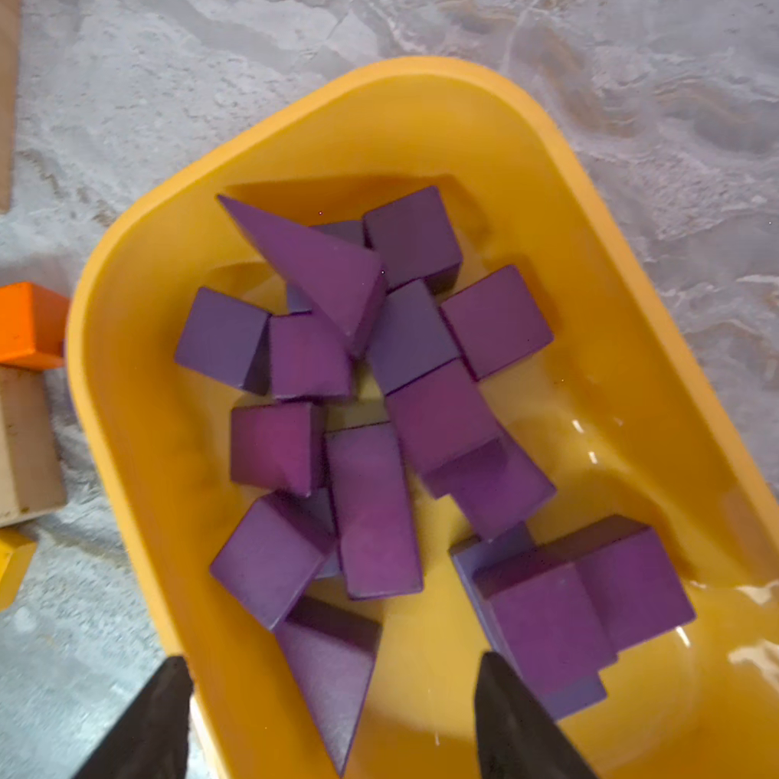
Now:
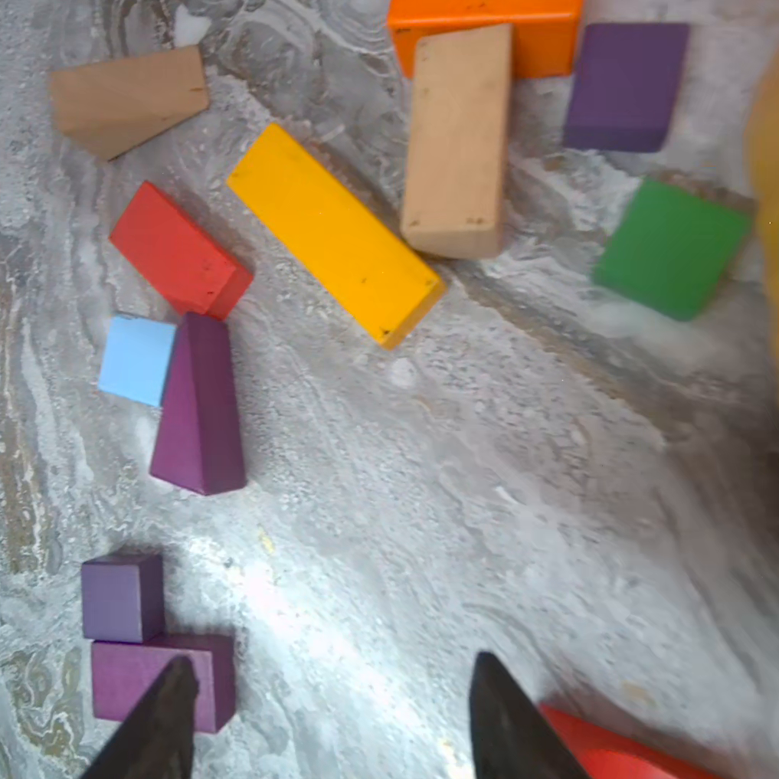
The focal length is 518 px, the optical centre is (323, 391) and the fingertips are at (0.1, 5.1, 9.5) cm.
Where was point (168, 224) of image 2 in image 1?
out of view
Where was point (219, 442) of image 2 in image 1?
out of view
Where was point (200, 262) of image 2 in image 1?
out of view
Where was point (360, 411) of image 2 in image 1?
[1, 663]
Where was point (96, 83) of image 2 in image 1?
out of view
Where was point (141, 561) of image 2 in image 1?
out of view
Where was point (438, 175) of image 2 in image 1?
out of view
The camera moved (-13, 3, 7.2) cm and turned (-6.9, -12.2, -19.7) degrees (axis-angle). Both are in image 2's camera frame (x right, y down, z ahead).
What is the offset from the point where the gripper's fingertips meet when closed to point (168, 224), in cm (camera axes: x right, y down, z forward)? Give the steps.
Same point in image 1: out of view, so can't triangulate
Estimated depth ~ 21.2 cm
Right of the camera ~ -6.4 cm
Down from the camera ~ -6.3 cm
From the fingertips = (right, down, depth) - fingertips = (-6.4, -6.3, 21.2) - (0.1, 5.1, 9.5) = (-6.5, -11.4, 11.7) cm
Would closing now pinch that exact spot? no
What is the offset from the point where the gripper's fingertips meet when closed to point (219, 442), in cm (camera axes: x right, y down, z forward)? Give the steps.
Same point in image 1: out of view, so can't triangulate
Estimated depth ~ 19.2 cm
Right of the camera = (x - centre x) * depth / focal length = (219 - 323) * 19.2 / 518 = -3.9 cm
Down from the camera = (y - centre y) * depth / focal length = (442 - 391) * 19.2 / 518 = 1.9 cm
From the fingertips = (right, down, depth) - fingertips = (-3.9, 1.9, 19.2) - (0.1, 5.1, 9.5) = (-4.0, -3.2, 9.7) cm
Would closing now pinch that exact spot? no
